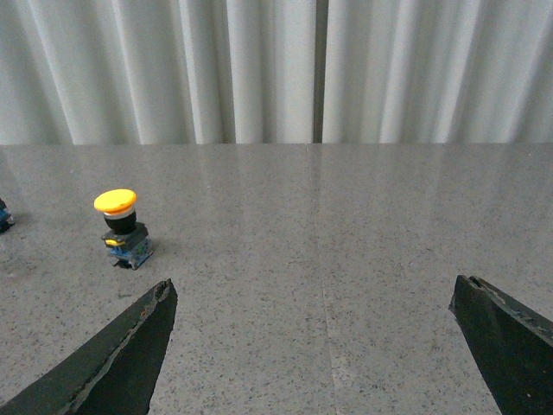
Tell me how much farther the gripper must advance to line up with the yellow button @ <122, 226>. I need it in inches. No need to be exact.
8

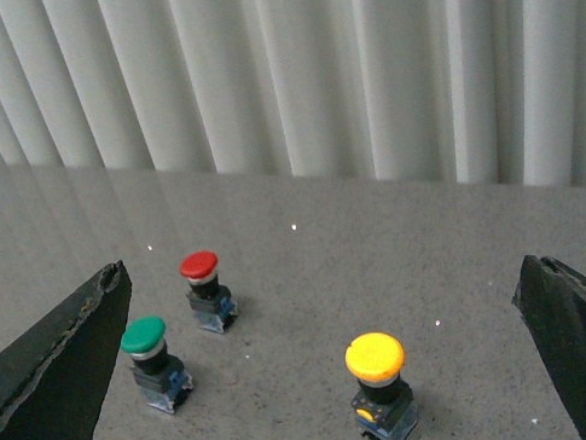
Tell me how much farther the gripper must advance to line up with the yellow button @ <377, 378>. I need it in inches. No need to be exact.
5

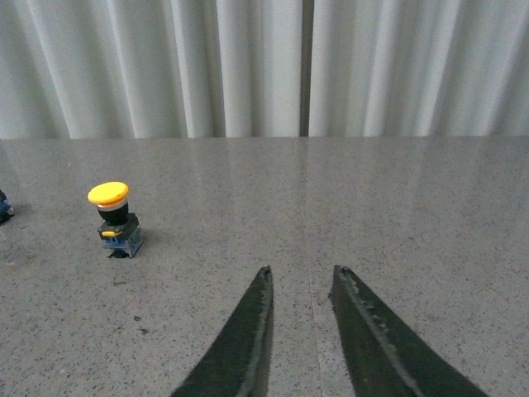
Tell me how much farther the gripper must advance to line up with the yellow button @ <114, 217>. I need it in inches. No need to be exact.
8

